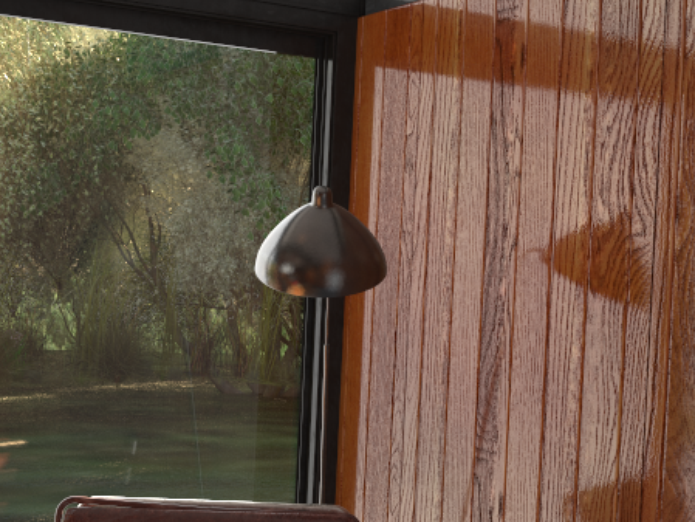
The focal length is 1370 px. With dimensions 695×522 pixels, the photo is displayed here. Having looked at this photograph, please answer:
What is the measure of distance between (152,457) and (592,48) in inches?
56.2

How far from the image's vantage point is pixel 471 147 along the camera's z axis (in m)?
2.90

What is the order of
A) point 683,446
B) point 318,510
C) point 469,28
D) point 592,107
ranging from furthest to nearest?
1. point 469,28
2. point 318,510
3. point 592,107
4. point 683,446

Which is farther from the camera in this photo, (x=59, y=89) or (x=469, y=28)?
(x=59, y=89)

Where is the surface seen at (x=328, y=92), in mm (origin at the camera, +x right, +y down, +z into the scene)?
(-43, -411, 3377)

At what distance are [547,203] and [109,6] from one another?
3.79ft

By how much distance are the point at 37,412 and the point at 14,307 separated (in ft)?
0.79

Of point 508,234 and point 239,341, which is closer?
point 508,234

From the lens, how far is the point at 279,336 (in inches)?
133

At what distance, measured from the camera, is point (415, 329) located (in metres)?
3.07

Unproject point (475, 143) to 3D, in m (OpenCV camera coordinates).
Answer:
(0.27, -0.25, 2.88)

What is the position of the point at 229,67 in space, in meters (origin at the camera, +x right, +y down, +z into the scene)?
(-0.28, -0.46, 3.31)

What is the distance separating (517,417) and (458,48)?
82 cm

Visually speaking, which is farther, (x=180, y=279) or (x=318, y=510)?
(x=180, y=279)

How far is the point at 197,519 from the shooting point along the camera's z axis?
2686mm

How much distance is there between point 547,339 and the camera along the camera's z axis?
2.62 meters

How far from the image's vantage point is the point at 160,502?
2741 mm

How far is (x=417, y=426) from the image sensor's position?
3046 mm

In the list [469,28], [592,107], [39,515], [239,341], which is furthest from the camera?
[239,341]

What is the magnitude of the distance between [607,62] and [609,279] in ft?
1.30

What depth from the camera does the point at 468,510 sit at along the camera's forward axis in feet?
9.33

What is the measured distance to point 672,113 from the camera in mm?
2323

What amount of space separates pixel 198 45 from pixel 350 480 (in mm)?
1094
